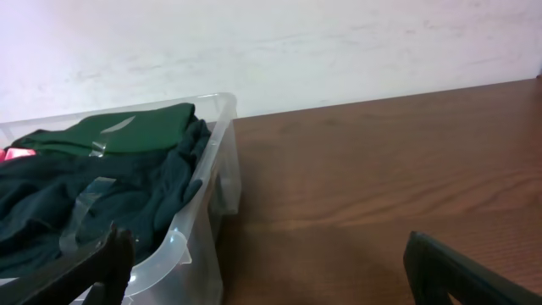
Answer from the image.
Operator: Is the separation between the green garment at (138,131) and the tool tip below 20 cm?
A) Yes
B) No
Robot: B) No
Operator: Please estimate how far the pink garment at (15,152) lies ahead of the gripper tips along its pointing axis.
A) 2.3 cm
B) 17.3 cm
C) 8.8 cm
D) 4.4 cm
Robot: B) 17.3 cm
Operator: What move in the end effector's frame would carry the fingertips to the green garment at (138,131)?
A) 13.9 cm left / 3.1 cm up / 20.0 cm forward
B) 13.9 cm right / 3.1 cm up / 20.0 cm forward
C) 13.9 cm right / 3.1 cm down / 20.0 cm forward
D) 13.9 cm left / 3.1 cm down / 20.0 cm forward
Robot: D) 13.9 cm left / 3.1 cm down / 20.0 cm forward
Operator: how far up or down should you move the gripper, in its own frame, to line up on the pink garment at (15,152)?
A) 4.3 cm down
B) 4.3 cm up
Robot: A) 4.3 cm down
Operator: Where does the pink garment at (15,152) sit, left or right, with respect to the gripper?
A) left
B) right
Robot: A) left
